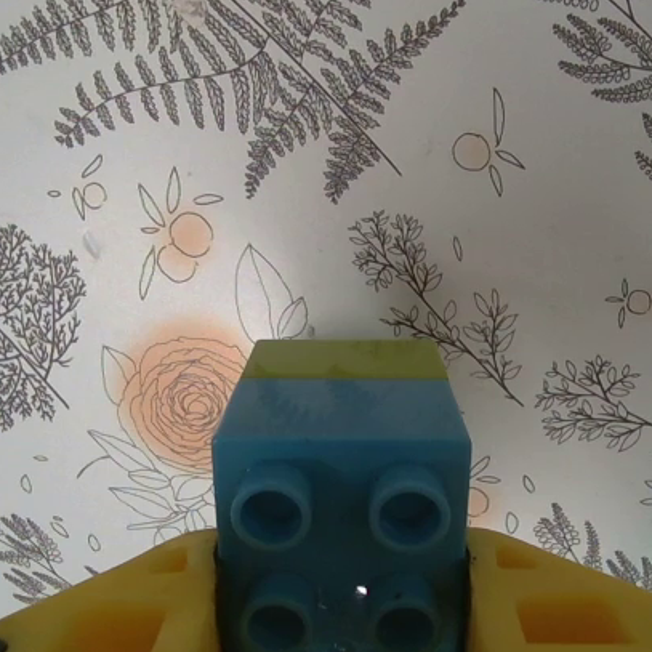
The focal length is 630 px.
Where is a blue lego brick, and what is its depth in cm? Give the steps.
Location: (340, 474)
Endpoints: (218, 545), (465, 545)
Size in the image = 465 - 218 = 247 px
True size ≈ 3.2 cm
Distance from the camera = focal length × true size / size in the image = 630 × 3.2 / 247 = 8.2 cm
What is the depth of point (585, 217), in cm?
13.9
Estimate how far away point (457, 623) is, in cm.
7.3
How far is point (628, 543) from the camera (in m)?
0.16
